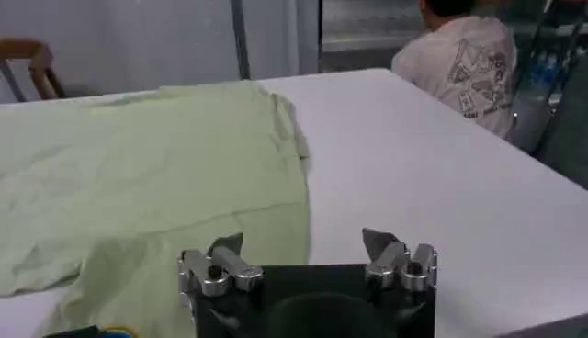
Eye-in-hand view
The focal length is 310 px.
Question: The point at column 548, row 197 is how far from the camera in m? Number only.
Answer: 0.316

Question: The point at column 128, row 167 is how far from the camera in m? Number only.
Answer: 0.389

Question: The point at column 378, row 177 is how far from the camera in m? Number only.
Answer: 0.354

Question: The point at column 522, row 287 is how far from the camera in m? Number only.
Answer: 0.232

